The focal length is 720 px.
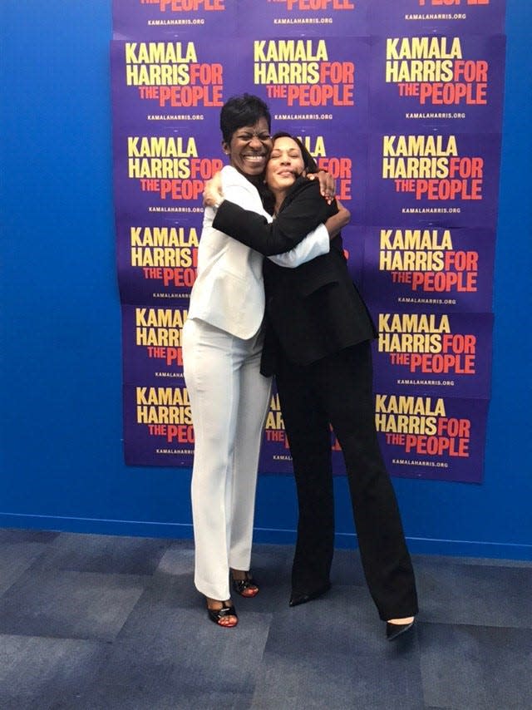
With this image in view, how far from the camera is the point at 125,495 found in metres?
2.73

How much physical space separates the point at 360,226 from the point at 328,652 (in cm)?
134

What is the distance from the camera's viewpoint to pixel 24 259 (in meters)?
2.65

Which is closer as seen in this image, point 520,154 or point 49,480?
point 520,154

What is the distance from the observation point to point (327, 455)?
222 cm

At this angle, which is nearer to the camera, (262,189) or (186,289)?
(262,189)

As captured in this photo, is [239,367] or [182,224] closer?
[239,367]

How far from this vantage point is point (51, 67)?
2504mm

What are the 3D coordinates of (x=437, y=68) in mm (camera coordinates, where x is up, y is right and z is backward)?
(920, 551, -2320)

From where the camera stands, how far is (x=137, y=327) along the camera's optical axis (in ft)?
8.57

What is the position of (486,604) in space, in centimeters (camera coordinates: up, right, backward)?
(-78, 69, -225)

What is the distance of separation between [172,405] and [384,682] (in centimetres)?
122

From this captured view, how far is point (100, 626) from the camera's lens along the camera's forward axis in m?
2.11

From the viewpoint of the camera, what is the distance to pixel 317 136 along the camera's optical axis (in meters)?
2.42

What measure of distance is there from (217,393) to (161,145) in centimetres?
96

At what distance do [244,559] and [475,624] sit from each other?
2.38 ft

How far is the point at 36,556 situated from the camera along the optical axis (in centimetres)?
256

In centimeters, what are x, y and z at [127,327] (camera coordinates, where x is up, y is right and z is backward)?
(10, -50, -262)

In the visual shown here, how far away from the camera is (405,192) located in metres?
2.41

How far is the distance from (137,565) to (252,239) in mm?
1276

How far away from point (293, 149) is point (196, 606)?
4.59 feet
